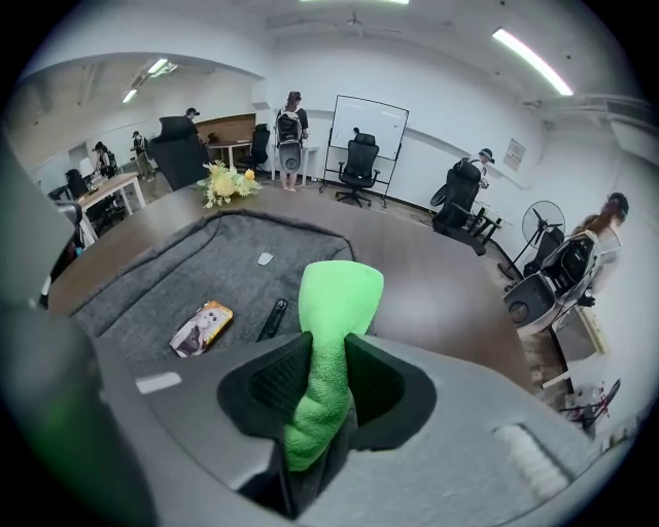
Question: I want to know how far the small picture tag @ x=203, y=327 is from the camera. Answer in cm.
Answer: Roughly 12.4 cm.

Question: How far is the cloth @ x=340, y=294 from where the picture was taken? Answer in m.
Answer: Roughly 0.104 m.

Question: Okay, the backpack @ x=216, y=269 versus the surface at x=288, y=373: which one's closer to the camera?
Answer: The surface at x=288, y=373.

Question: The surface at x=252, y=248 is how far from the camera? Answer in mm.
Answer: Roughly 238 mm.

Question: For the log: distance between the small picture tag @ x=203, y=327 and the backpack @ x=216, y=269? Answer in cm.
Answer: Roughly 9.6 cm.

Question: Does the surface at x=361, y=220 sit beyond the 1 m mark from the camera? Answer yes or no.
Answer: No.

